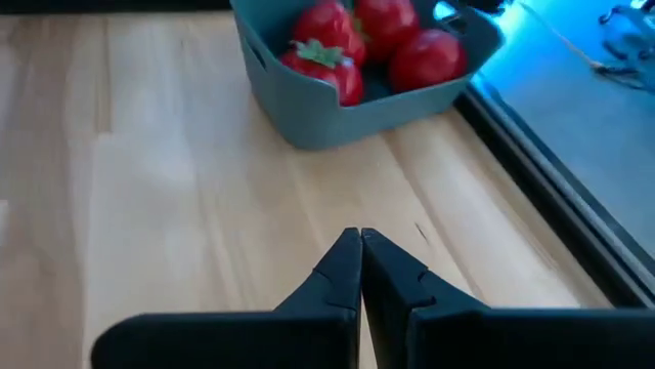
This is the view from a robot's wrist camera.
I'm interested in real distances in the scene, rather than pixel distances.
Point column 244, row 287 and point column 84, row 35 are 30 cm apart.
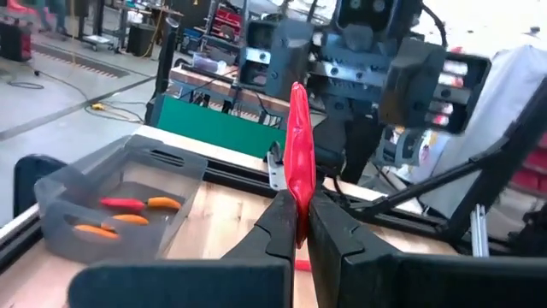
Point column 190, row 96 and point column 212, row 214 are 116 cm apart.
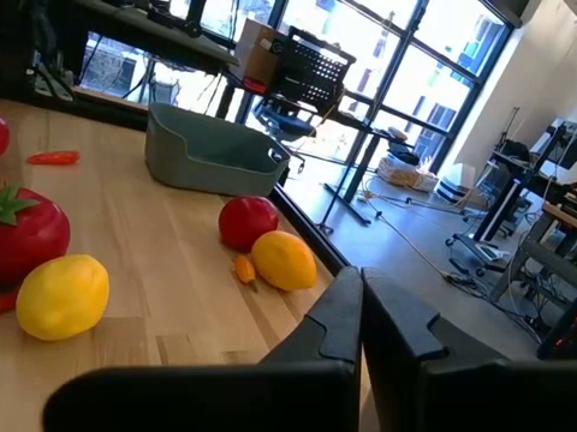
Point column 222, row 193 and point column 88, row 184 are 17 cm apart.
